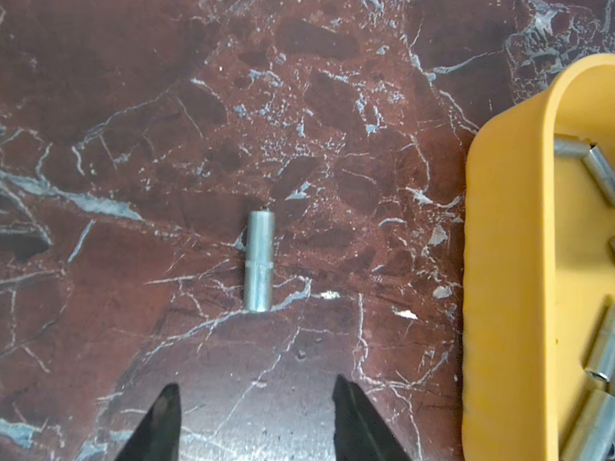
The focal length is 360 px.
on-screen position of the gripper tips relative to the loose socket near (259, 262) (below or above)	below
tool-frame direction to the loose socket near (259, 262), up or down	down
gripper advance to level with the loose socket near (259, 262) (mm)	87
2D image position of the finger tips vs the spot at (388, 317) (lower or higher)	lower
